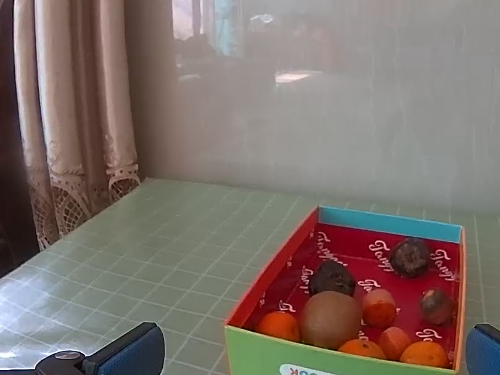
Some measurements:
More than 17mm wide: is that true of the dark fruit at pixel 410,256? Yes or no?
Yes
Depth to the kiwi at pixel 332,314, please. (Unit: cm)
Roughly 34.8cm
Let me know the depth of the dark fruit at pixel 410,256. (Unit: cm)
Roughly 47.0cm
